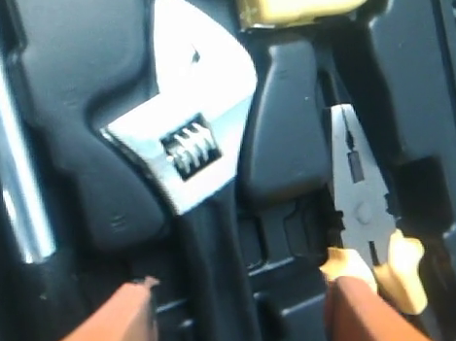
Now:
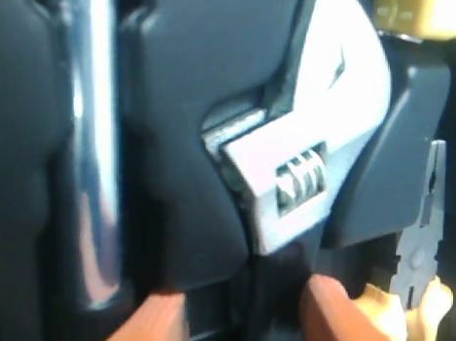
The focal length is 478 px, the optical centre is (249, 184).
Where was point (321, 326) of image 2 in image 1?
on the gripper
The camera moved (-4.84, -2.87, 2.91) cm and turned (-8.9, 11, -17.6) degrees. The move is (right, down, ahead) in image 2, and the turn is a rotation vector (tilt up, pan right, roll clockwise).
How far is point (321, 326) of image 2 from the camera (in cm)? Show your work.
Match in image 1: it moves with the camera, so can't triangulate
Depth by eye ≈ 9.9 cm
